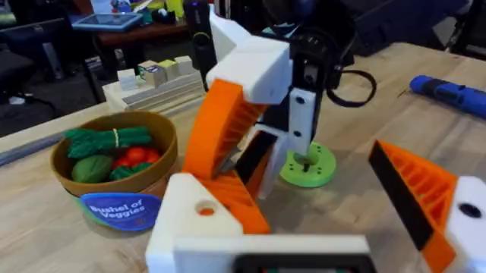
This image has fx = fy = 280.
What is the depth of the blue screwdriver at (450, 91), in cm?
54.8
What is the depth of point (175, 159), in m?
0.33
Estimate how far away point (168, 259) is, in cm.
8.6
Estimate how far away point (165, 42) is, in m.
1.62
